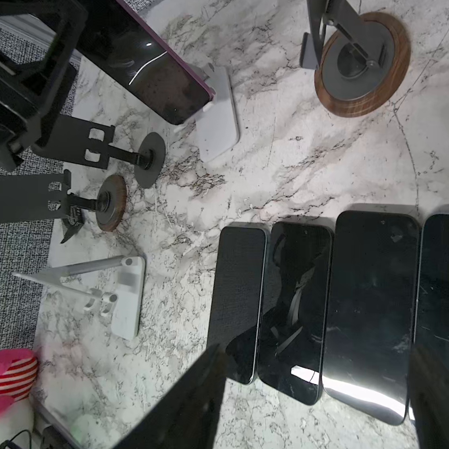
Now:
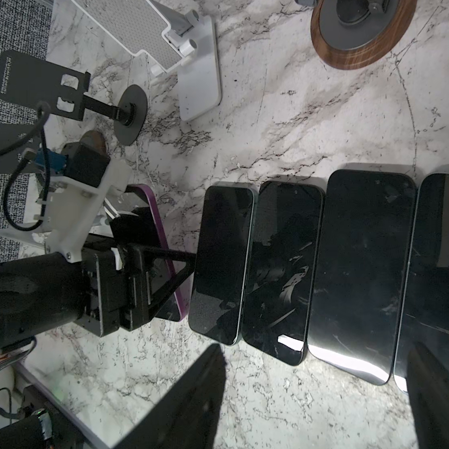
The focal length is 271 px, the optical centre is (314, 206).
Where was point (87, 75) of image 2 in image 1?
[112, 127]
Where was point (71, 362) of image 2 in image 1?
[90, 402]
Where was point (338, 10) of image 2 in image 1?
[339, 65]
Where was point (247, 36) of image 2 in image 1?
[256, 87]
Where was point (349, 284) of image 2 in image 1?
[361, 322]
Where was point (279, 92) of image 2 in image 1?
[287, 137]
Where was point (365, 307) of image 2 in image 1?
[377, 345]
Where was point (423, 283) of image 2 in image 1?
[432, 321]
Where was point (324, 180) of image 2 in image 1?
[332, 220]
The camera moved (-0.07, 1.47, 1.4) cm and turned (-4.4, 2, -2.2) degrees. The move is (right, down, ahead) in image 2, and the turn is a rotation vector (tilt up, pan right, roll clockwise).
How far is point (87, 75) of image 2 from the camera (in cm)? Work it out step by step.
Same point in image 1: (112, 127)
Lens distortion: small, but non-square pixels can throw off triangulation
Depth ≈ 34.9 cm
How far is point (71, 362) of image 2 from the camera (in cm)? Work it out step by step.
Same point in image 1: (90, 402)
Lens distortion: small, but non-square pixels can throw off triangulation
Depth ≈ 42.1 cm
